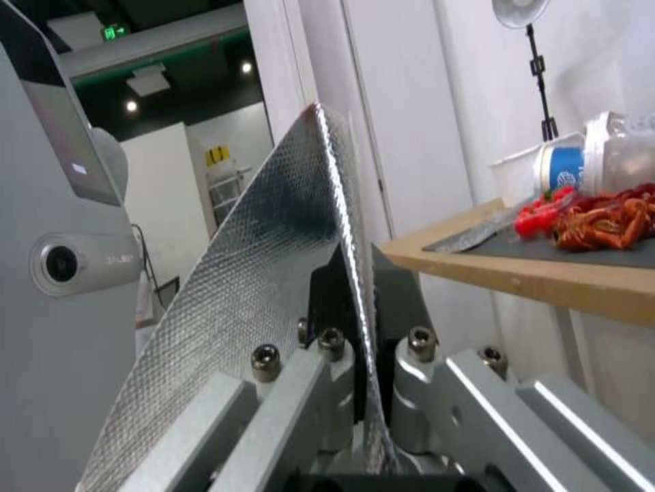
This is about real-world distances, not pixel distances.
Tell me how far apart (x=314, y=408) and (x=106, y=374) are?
0.820 ft

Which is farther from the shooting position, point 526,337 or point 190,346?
point 526,337

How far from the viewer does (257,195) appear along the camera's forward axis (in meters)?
0.14

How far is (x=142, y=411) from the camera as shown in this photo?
0.432 feet

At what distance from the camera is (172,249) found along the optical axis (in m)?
3.08

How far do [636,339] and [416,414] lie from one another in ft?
3.88

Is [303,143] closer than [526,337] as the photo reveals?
Yes

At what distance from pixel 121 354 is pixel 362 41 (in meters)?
1.31

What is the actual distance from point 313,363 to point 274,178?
7.7cm

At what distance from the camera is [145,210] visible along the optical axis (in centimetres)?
302.4

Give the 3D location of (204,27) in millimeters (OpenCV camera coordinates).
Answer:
(-1414, -1845, 3612)

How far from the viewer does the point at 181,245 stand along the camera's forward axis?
10.160 feet

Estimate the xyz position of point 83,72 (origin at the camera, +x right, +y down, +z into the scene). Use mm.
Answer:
(-2610, -1397, 3406)

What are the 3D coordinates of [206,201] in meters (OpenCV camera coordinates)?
(-1.276, -0.371, 3.344)

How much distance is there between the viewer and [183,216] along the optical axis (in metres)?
3.09

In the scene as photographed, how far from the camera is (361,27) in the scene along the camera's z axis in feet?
4.37

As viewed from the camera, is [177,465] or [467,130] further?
[467,130]

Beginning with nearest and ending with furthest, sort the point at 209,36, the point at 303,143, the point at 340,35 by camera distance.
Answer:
the point at 303,143 → the point at 340,35 → the point at 209,36

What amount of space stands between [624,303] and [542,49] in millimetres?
976

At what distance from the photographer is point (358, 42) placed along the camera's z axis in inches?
52.53

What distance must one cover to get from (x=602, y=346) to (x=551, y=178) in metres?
0.70

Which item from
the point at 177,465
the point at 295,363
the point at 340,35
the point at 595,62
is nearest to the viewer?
the point at 177,465

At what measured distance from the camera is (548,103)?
3.305 ft
